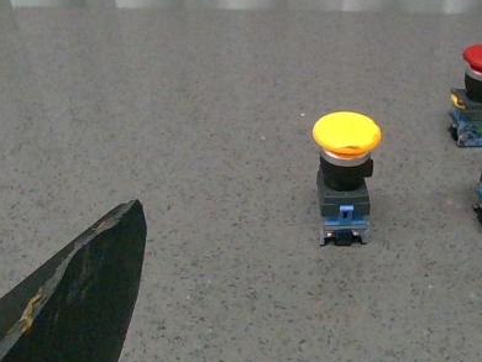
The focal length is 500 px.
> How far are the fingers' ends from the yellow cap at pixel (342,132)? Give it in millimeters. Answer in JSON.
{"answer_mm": 172}
